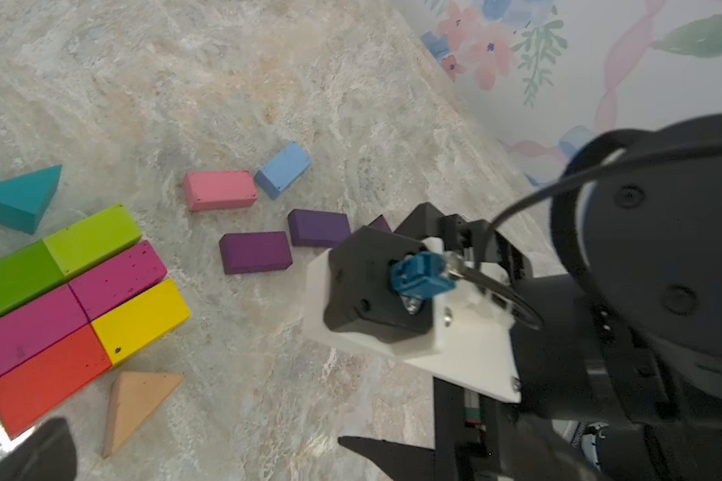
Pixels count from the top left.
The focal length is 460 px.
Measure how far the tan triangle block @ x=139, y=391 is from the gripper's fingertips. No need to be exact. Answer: Distance is 0.21 metres.
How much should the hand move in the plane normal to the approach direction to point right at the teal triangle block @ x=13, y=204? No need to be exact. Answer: The gripper should go 0.18 metres left and 0.06 metres down.
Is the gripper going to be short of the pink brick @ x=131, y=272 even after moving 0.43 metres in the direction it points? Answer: no
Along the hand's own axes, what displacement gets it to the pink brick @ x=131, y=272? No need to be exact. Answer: In the end effector's frame, the offset from the fingertips to the pink brick @ x=131, y=272 is 0.12 metres left, 0.11 metres down and 0.20 metres forward.
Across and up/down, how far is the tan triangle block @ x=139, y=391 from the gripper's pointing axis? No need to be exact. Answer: To center the tan triangle block @ x=139, y=391 on the tool axis, the gripper moves 0.09 metres left and 0.14 metres down.
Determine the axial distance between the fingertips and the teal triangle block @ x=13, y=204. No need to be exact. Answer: Estimated 0.19 metres.
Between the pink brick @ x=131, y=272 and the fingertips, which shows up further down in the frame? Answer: In the frame, the fingertips appear further down.
